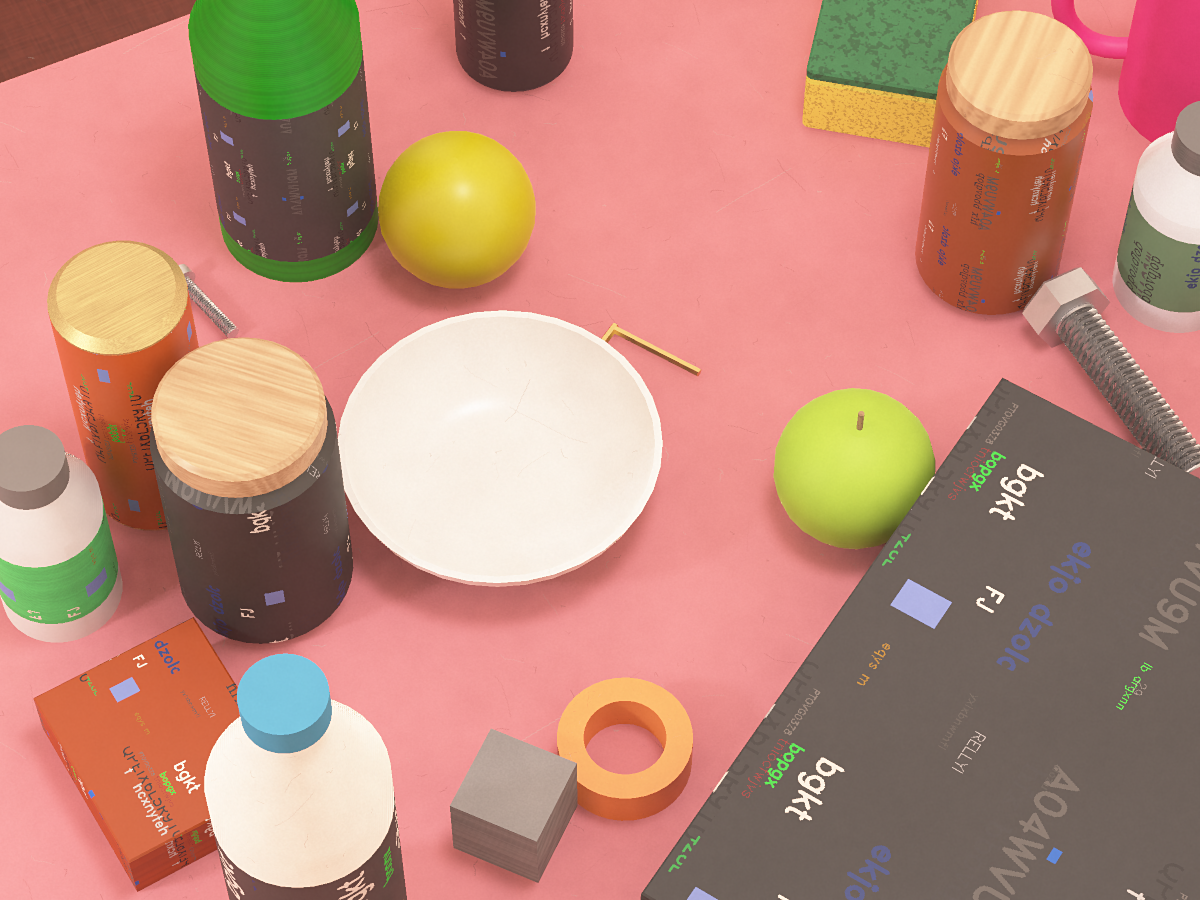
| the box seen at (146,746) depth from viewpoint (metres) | 1.20 |
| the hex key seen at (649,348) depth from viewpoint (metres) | 1.33 |
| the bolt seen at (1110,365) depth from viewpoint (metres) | 1.30 |
